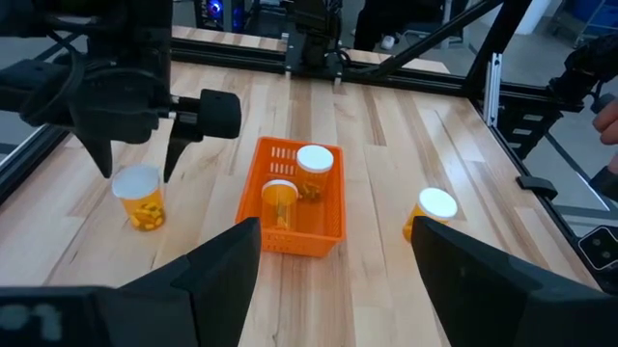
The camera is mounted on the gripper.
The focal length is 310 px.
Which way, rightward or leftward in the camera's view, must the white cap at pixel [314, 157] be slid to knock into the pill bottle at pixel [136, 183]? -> leftward
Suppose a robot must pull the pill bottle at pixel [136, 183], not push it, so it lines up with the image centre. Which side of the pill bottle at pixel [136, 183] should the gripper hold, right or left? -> right
